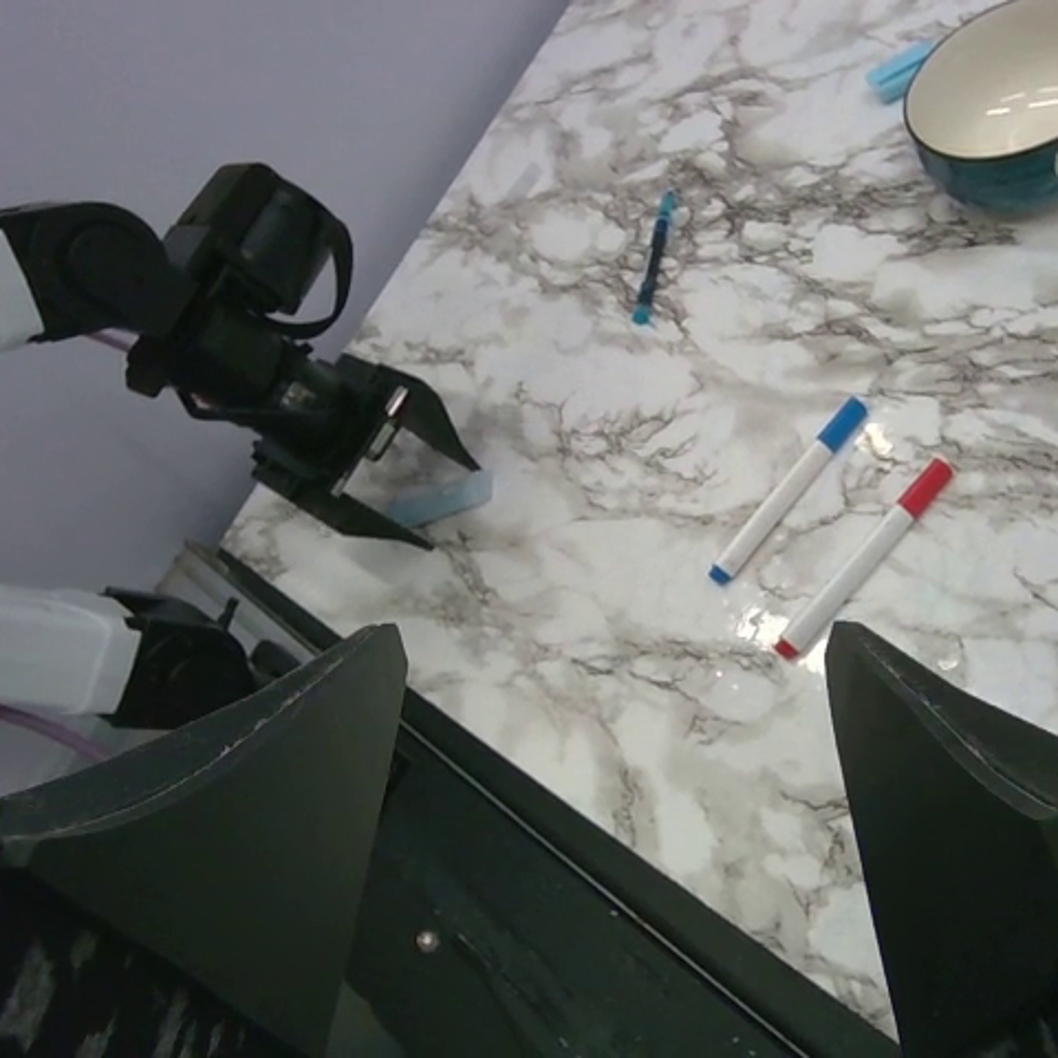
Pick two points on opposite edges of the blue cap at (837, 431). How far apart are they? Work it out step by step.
Actual span ≈ 3.1 cm
Edge pixels: (825, 447), (861, 403)
Apparent span = √((861 − 825)² + (447 − 403)²) = 57 px
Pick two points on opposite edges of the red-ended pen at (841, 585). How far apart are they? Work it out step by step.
Actual span ≈ 12.3 cm
Edge pixels: (782, 653), (949, 463)
Apparent span = √((949 − 782)² + (653 − 463)²) = 253 px
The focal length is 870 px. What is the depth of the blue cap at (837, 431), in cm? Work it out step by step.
Distance from the camera = focal length × actual span / apparent span = 870 × 3.1 / 57 = 47.3 cm
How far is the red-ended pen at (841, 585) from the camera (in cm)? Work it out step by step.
Distance from the camera = focal length × actual span / apparent span = 870 × 12.3 / 253 = 42.3 cm
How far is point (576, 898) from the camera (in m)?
0.43
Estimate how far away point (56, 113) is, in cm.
61.6
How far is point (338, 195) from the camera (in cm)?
77.4
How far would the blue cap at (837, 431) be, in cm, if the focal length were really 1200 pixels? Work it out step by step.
Distance from the camera = focal length × actual span / apparent span = 1200 × 3.1 / 57 = 65.3 cm
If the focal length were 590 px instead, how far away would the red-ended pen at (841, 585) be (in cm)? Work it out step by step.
Distance from the camera = focal length × actual span / apparent span = 590 × 12.3 / 253 = 28.7 cm
